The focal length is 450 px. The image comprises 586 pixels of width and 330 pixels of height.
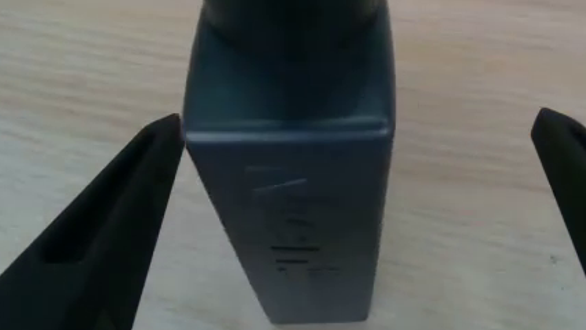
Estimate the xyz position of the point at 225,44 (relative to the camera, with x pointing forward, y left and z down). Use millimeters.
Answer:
(81, 12, -22)

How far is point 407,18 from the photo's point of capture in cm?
24.3

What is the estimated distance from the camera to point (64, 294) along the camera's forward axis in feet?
0.23

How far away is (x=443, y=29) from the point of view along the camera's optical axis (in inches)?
9.25

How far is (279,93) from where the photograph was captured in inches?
2.95

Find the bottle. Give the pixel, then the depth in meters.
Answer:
(288, 174), 0.078 meters

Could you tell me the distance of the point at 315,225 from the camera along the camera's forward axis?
93 mm

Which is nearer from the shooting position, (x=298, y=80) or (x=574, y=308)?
(x=298, y=80)

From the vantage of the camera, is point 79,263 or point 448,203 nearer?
point 79,263

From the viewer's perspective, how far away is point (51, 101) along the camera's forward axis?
0.744 feet

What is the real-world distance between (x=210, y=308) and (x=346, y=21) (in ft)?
0.39

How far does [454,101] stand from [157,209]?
0.15m

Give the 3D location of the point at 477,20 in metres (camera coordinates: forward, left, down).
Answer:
(0.237, -0.101, -0.079)

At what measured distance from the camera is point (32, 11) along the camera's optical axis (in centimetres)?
27.5

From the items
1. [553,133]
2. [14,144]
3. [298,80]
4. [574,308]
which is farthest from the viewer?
[14,144]

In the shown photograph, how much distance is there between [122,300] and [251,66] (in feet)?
0.16

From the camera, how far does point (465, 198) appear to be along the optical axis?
0.571ft

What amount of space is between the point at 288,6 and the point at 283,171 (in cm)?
2.7
